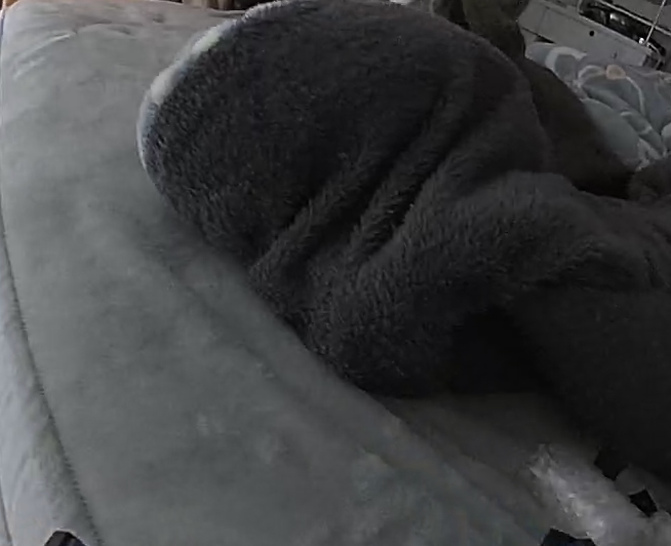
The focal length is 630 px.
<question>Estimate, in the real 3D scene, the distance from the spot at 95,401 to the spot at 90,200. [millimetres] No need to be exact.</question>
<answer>around 179mm</answer>
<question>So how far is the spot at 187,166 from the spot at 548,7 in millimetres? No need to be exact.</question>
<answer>around 2258mm</answer>
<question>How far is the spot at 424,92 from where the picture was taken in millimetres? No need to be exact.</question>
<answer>around 315mm</answer>
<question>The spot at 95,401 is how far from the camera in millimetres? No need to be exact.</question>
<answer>around 259mm</answer>
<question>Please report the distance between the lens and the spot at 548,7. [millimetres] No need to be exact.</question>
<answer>around 2166mm</answer>
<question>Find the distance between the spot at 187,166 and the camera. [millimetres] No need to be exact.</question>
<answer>around 329mm</answer>
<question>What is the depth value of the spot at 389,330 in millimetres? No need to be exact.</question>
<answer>around 281mm</answer>
